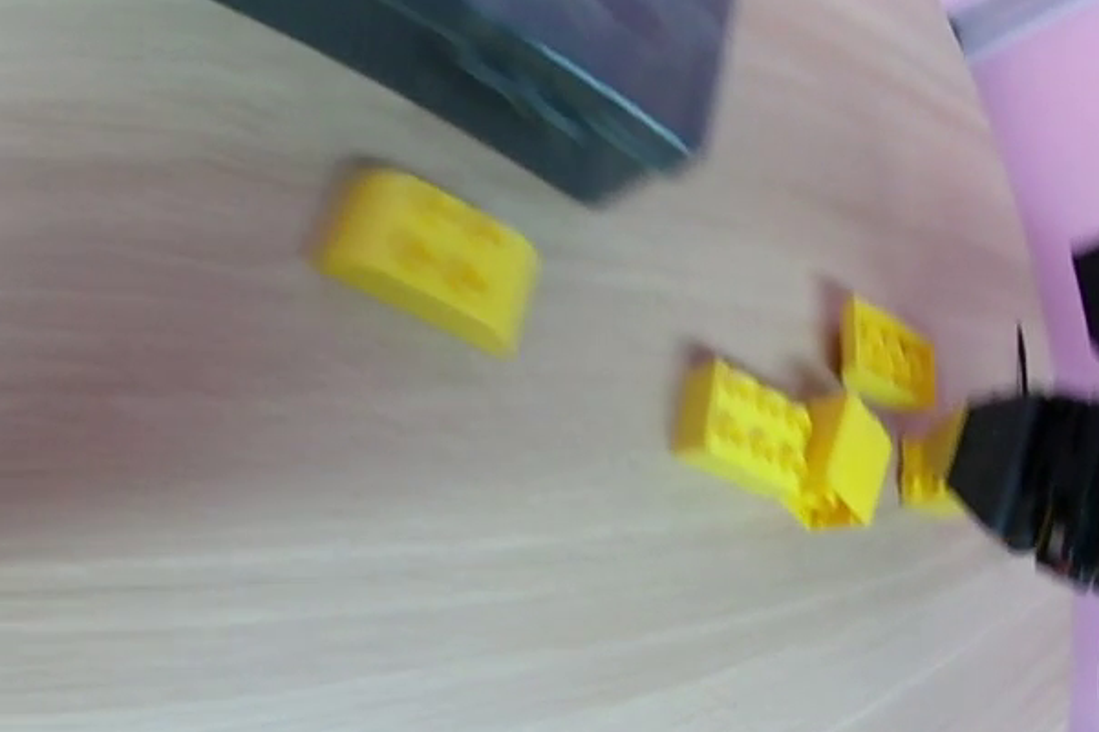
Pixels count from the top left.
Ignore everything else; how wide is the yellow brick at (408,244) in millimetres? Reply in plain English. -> That'd be about 35 mm.
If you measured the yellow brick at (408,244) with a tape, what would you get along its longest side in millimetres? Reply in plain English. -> I make the yellow brick at (408,244) about 62 mm.
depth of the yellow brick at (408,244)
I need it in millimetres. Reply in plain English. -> I'd say 206 mm.
